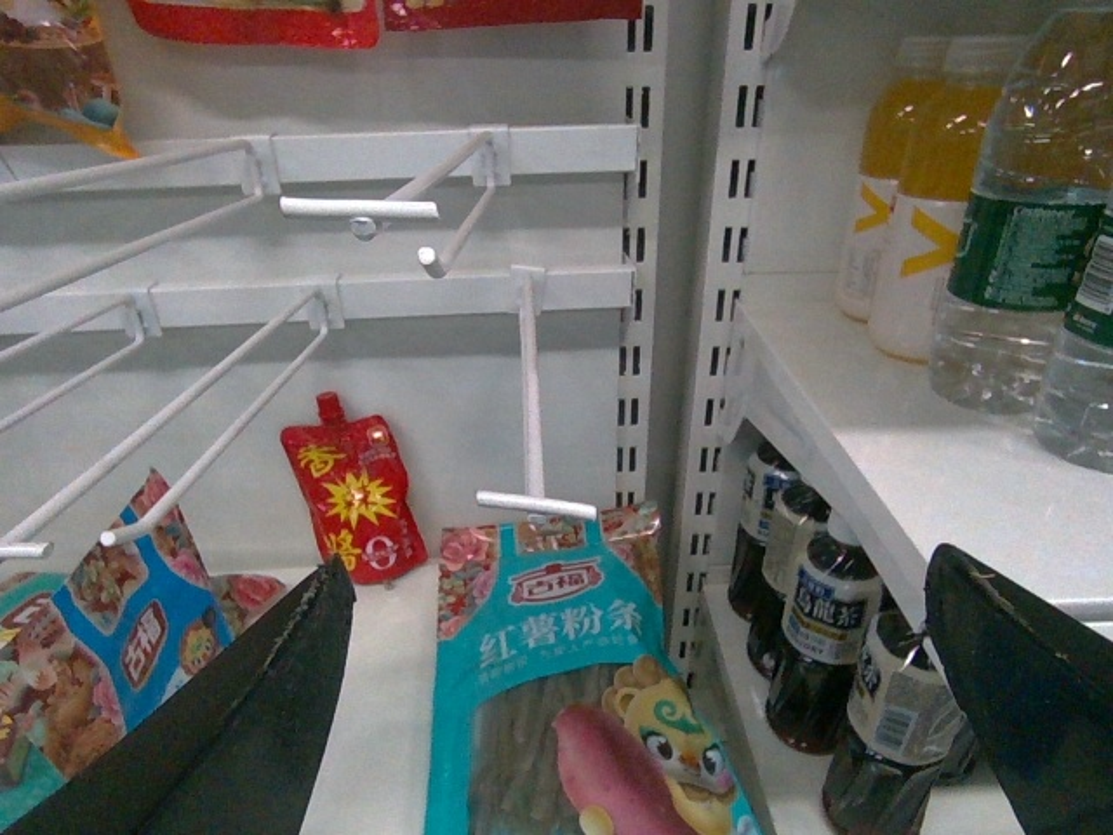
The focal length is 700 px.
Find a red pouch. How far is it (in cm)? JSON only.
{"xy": [352, 507], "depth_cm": 59.8}
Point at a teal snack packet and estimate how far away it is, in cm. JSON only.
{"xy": [567, 696], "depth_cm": 46.1}
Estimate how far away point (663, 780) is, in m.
0.412
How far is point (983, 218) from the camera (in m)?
0.353
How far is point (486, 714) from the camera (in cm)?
47.2
